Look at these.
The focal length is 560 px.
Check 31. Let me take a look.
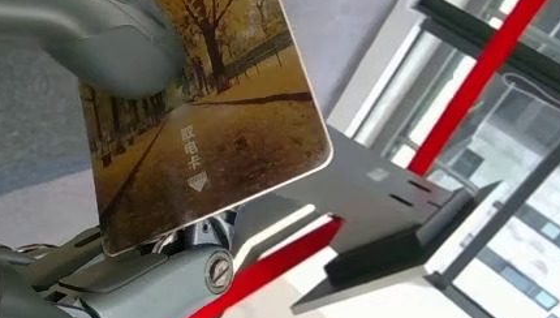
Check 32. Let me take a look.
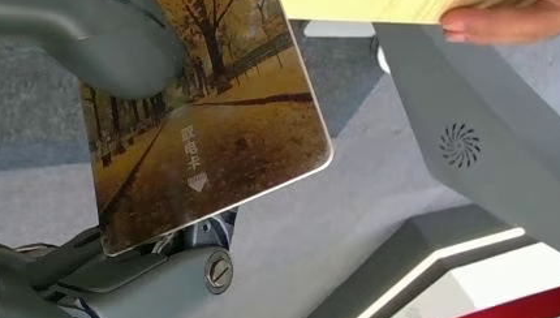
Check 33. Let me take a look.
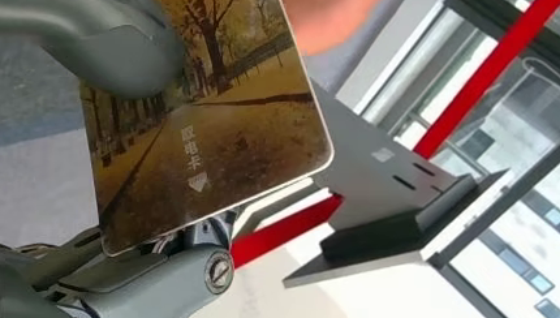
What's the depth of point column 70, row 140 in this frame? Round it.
194 cm
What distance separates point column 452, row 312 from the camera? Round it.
382 cm
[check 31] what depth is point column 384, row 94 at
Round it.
413 cm
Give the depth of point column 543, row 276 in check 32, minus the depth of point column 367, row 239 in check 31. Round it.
226 cm
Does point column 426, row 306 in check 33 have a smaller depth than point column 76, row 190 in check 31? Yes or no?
no
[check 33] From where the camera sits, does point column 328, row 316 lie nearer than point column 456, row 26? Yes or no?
yes
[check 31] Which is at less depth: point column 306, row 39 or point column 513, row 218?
point column 306, row 39
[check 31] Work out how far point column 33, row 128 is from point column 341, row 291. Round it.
106 cm
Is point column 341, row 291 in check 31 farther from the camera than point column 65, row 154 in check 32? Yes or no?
no
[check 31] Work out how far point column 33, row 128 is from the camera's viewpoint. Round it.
161 cm
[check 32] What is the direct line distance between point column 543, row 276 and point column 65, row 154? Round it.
290 cm
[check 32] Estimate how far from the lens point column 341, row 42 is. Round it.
168 cm
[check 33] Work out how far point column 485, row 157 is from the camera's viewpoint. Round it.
392 cm
